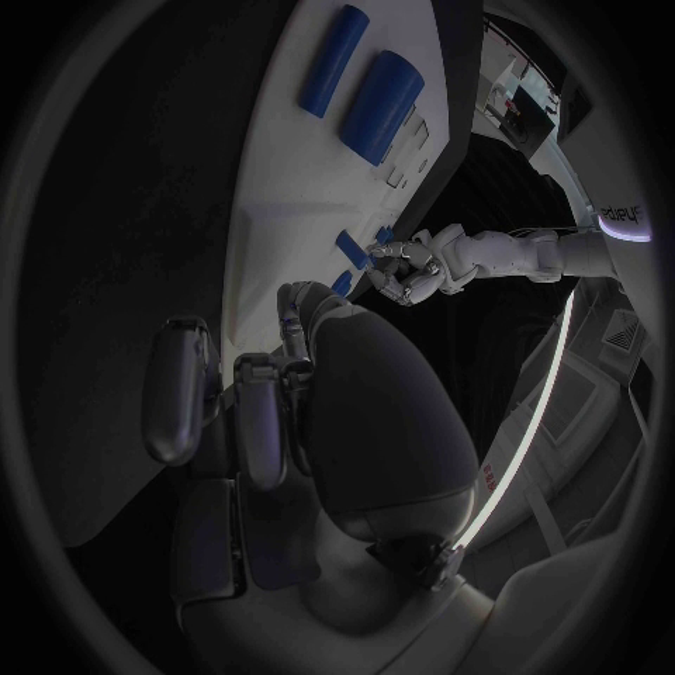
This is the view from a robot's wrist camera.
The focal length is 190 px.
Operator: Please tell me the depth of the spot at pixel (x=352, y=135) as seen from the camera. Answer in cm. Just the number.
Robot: 9.3
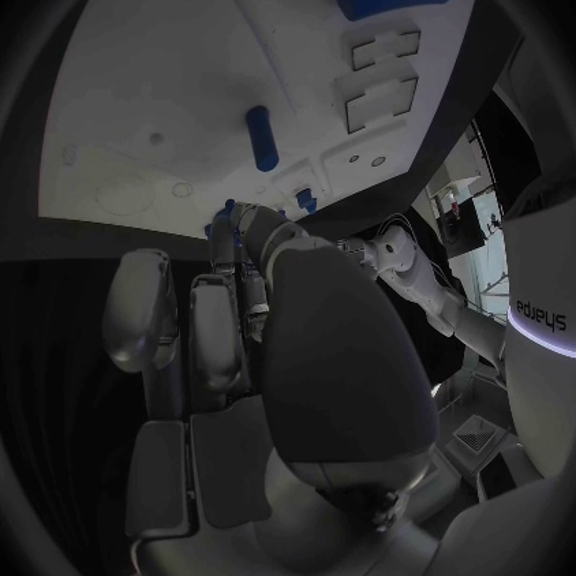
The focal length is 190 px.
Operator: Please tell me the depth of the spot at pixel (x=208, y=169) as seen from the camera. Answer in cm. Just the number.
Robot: 14.4
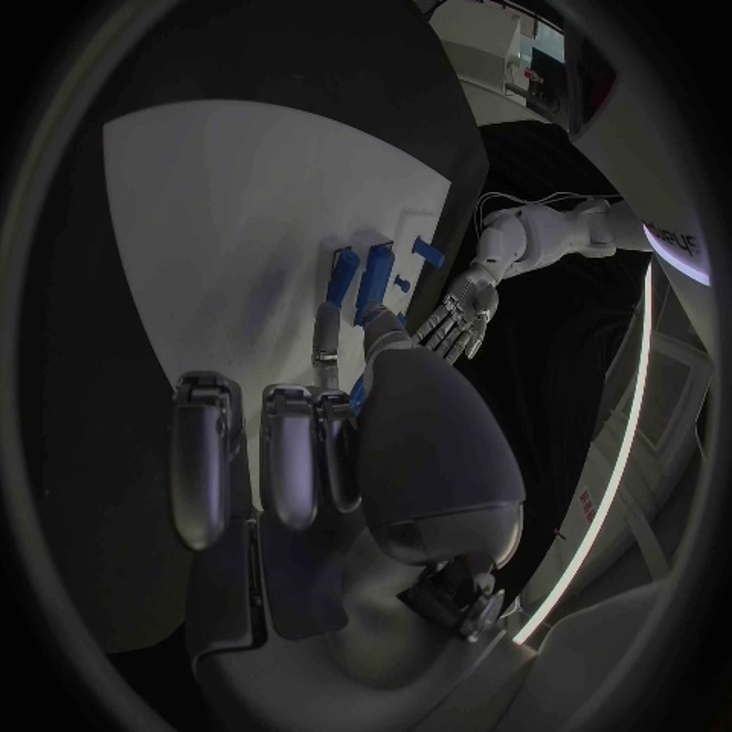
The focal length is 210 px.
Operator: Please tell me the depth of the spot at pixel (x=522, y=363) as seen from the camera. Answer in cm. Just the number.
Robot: 75.1
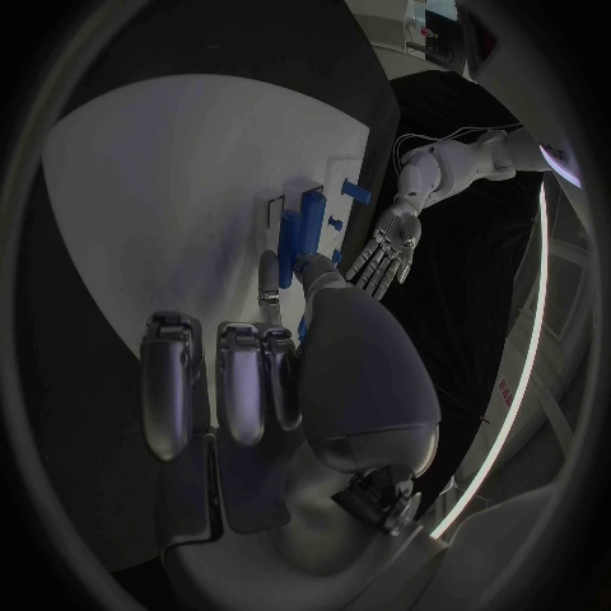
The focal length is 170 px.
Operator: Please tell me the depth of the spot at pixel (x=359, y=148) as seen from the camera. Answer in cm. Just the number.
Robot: 23.4
